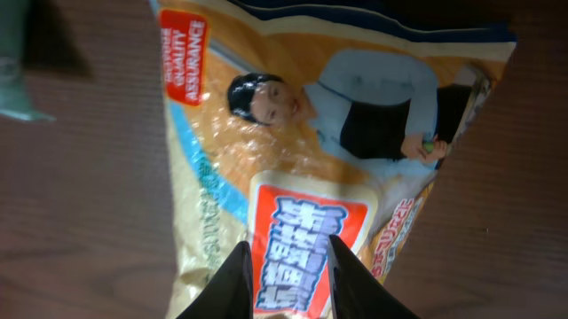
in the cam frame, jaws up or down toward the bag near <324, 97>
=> For pointing at the bag near <324, 97>, the required shift in the wrist image is up.
